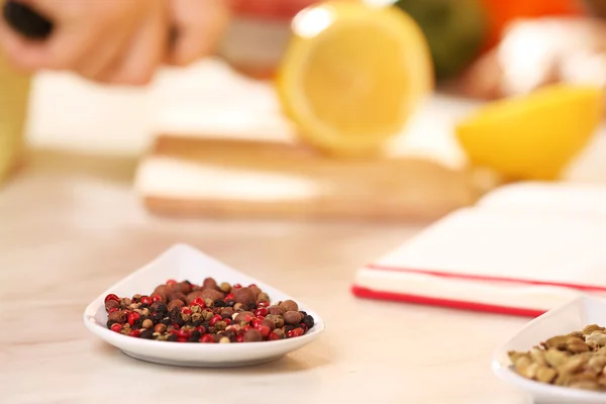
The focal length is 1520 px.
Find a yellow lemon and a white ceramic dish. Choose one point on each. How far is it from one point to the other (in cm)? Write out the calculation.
Yellow lemon: pixel (532, 131), depth ≈ 76.9 cm
White ceramic dish: pixel (193, 351), depth ≈ 48.9 cm
Offset across the image ≈ 17.4 cm
Depth offset = 76.9 − 48.9 = 28.0 cm
Distance = √(offset across the image² + depth offset²) = √(17.4² + 28.0²) = 33.0 cm
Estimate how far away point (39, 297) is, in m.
0.582
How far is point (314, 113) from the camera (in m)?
0.825
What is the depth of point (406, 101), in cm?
83.1
